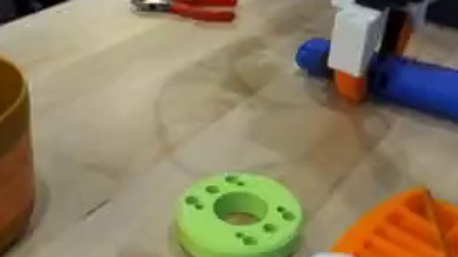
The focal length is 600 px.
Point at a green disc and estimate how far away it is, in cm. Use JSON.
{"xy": [238, 218], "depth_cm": 43.8}
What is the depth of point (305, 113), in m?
0.58
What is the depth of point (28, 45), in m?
0.65
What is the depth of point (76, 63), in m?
0.63
